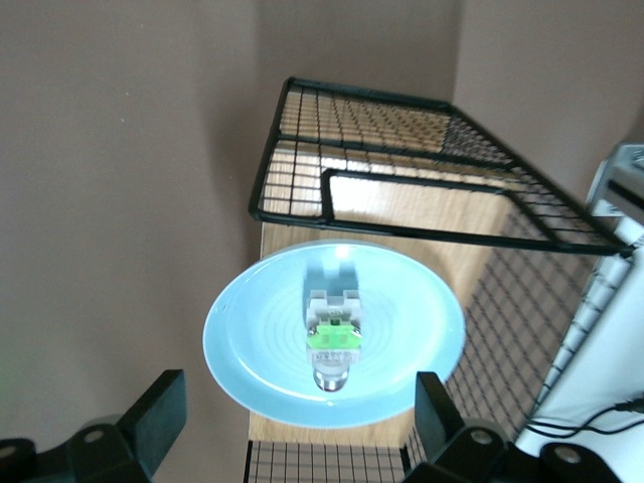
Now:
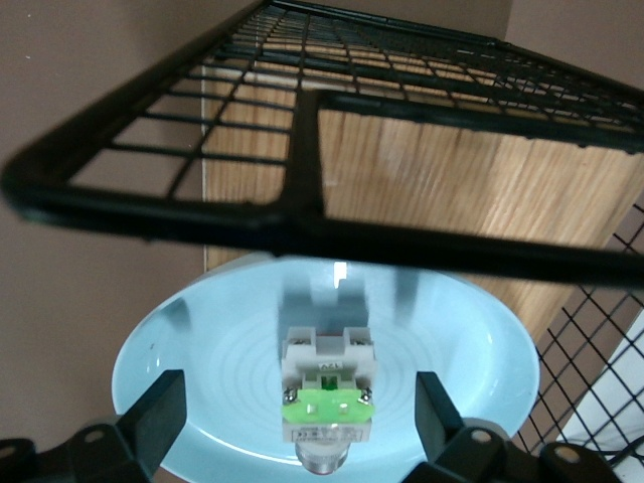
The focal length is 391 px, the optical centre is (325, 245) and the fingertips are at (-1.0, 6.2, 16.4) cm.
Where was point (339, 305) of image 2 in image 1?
[340, 278]
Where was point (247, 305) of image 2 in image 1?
[285, 278]
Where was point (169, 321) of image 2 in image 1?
[237, 290]
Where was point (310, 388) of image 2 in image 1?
[324, 324]
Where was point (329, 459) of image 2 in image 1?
[335, 377]
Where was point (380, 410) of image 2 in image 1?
[367, 354]
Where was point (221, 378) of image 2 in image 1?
[265, 329]
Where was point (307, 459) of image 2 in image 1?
[321, 379]
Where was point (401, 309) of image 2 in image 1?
[378, 280]
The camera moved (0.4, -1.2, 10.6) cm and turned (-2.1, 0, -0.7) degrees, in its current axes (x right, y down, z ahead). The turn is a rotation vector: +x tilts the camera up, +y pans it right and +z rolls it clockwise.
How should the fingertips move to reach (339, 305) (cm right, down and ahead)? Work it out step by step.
Match in image 1: (340, 278)
Lens distortion: small
With the camera's turn undone = (340, 278) rotated by (2.1, 0, 0.7) degrees = (340, 264)
Parallax in y = 264 - 305 = -41 px
Pixels from centre = 264 - 245 = 19 px
Depth = (focal length × move down - pixels from centre × move ahead) / parallax = (391 × (-1.2) - 19 × 10.6) / (-41) = (-469.2 - 201.4) / (-41) = -670.6 / (-41) = 16.4 cm
Right of the camera = (x - centre x) × depth / focal length = (339 - 325) × 16.4 / 391 = 0.6 cm
Down from the camera = (y - centre y) × depth / focal length = (305 - 245) × 16.4 / 391 = 2.5 cm
Offset = (right, down, depth) - fingertips = (0.6, 2.5, 16.4) - (-1.0, 6.2, 16.4) = (1.6, -3.7, 0.0) cm
Would the fingertips close on that exact spot? no
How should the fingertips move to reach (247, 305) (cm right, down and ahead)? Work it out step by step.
Match in image 1: (285, 278)
Lens distortion: small
With the camera's turn undone = (285, 278) rotated by (2.1, 0, 0.7) degrees = (285, 263)
Parallax in y = 263 - 305 = -42 px
Pixels from centre = 263 - 245 = 18 px
Depth = (focal length × move down - pixels from centre × move ahead) / parallax = (391 × (-1.2) - 18 × 10.6) / (-42) = (-469.2 - 190.8) / (-42) = -660 / (-42) = 15.7 cm
Right of the camera = (x - centre x) × depth / focal length = (247 - 325) × 15.7 / 391 = -3.1 cm
Down from the camera = (y - centre y) × depth / focal length = (305 - 245) × 15.7 / 391 = 2.4 cm
Offset = (right, down, depth) - fingertips = (-3.1, 2.4, 15.7) - (-1.0, 6.2, 16.4) = (-2.1, -3.8, -0.7) cm
Would the fingertips close on that exact spot? no
